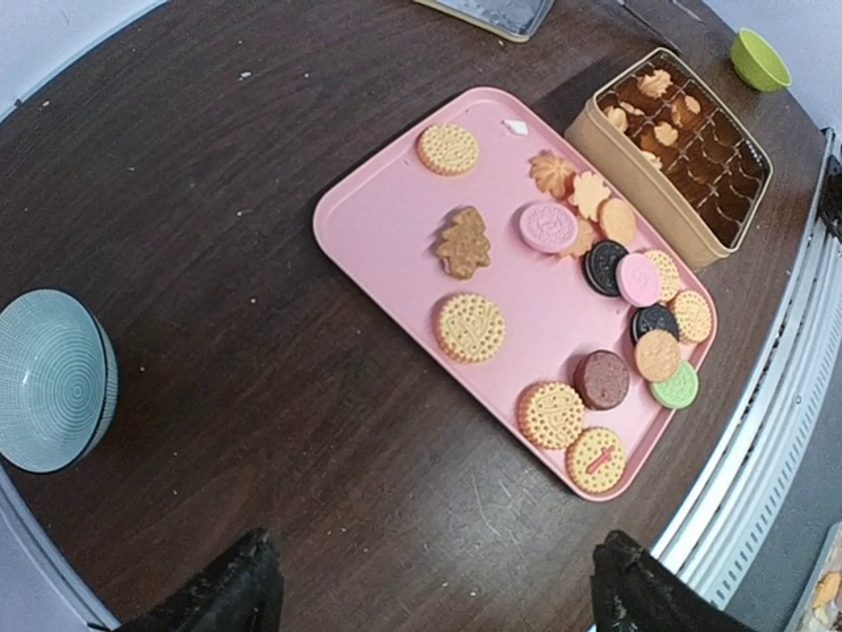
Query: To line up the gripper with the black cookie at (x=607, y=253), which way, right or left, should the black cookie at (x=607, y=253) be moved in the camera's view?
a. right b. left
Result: b. left
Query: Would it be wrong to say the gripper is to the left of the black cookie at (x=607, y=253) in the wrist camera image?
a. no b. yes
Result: a. no
